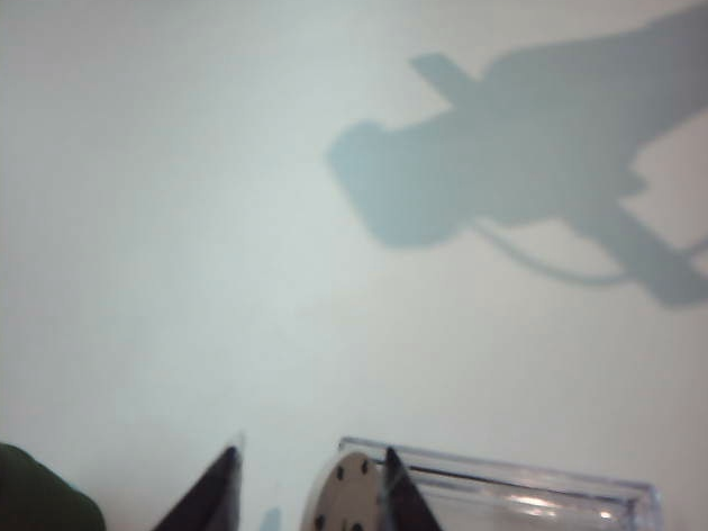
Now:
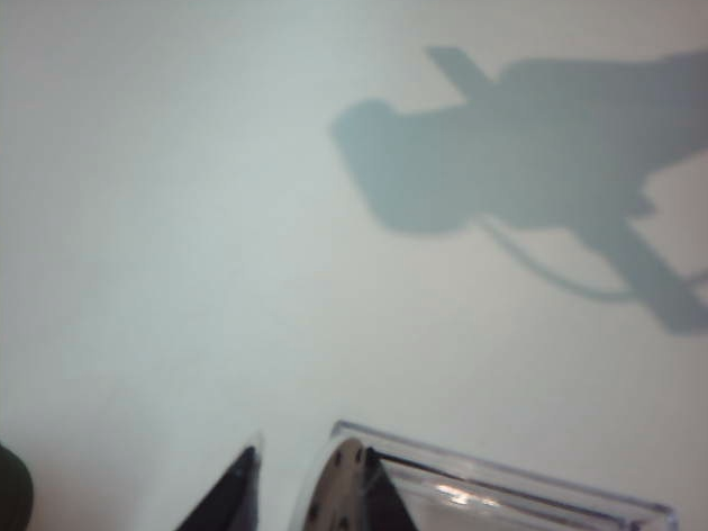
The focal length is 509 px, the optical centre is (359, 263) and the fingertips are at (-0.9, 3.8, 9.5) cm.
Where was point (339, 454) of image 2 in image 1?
[341, 469]
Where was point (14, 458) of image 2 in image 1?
[84, 498]
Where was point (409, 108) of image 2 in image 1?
[399, 123]
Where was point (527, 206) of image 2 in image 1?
[519, 202]
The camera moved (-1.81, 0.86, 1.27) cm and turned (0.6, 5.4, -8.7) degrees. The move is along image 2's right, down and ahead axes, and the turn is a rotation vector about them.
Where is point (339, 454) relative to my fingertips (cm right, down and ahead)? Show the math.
Match in image 1: (341, 469)
Lens distortion: small
Without the rotation = (341, 469) rotated by (-0.6, -5.4, 8.7) degrees = (261, 469)
Parallax in x = 261 - 339 = -78 px
Pixels from centre = 261 - 359 = -98 px
Depth = (focal length * move right - pixels from centre * move ahead) / parallax = (509 * (-1.81) - (-98) * 1.27) / (-78) = (-921.29 - (-124.46)) / (-78) = -796.83 / (-78) = 10.2 cm
Right of the camera = (x - centre x) * depth / focal length = (339 - 359) * 10.2 / 509 = -0.4 cm
Down from the camera = (y - centre y) * depth / focal length = (454 - 263) * 10.2 / 509 = 3.8 cm
From the fingertips = (right, down, depth) - fingertips = (-0.4, 3.8, 10.2) - (-0.9, 3.8, 9.5) = (0.5, 0.0, 0.7) cm
If I closed now, would that point be between the fingertips? maybe
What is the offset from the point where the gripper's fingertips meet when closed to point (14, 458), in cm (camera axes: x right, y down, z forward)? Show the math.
Match in image 1: (84, 498)
Lens distortion: small
Without the rotation = (84, 498) rotated by (-0.6, -5.4, 8.7) degrees = (-19, 468)
Parallax in x = -19 - 14 = -33 px
Pixels from centre = -19 - 359 = -378 px
Depth = (focal length * move right - pixels from centre * move ahead) / parallax = (509 * (-1.81) - (-378) * 1.27) / (-33) = (-921.29 - (-480.06)) / (-33) = -441.23 / (-33) = 13.4 cm
Right of the camera = (x - centre x) * depth / focal length = (14 - 359) * 13.4 / 509 = -9.1 cm
Down from the camera = (y - centre y) * depth / focal length = (458 - 263) * 13.4 / 509 = 5.1 cm
From the fingertips = (right, down, depth) - fingertips = (-9.1, 5.1, 13.4) - (-0.9, 3.8, 9.5) = (-8.2, 1.3, 3.9) cm
If I closed now, would that point be between the fingertips? no
